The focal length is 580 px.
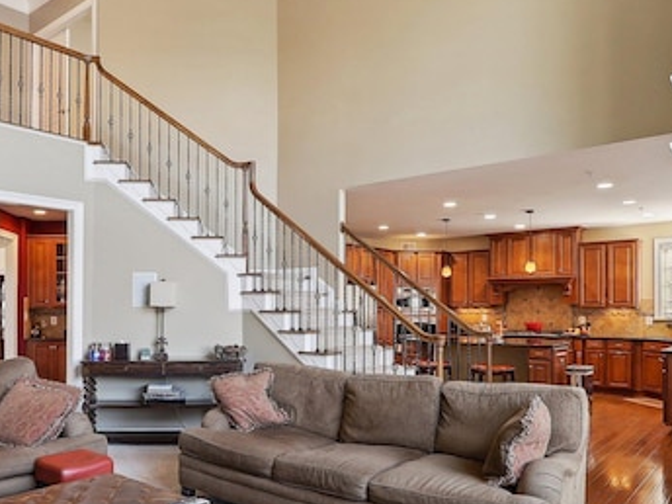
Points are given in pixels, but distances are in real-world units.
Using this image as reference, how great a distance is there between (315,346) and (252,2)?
4344mm

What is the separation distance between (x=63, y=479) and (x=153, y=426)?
2.71 metres

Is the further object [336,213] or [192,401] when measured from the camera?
[336,213]

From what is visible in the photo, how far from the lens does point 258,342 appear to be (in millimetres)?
5823

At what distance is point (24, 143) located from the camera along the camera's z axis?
5293 millimetres

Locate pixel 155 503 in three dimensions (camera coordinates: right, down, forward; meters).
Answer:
(-0.80, 1.11, 2.40)

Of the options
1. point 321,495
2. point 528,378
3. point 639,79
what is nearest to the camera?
point 321,495

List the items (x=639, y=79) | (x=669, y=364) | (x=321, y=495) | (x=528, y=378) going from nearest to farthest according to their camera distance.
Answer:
(x=321, y=495) < (x=639, y=79) < (x=669, y=364) < (x=528, y=378)

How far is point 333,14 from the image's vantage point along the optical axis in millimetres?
6875

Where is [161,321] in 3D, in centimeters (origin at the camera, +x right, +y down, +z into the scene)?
(-181, 72, 580)

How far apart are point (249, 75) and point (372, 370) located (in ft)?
12.8

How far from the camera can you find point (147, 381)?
5640mm

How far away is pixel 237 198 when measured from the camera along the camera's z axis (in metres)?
6.83

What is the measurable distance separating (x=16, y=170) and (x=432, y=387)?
13.8ft

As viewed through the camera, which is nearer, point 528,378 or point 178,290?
point 178,290

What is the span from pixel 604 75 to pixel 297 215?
331 centimetres

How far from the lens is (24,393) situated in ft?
11.8

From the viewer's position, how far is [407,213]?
850 cm

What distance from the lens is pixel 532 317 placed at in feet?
36.1

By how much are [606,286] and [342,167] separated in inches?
225

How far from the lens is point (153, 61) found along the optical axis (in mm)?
7064

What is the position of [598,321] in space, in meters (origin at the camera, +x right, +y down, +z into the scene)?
(4.34, 1.22, 10.36)

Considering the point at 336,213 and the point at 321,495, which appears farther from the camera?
the point at 336,213
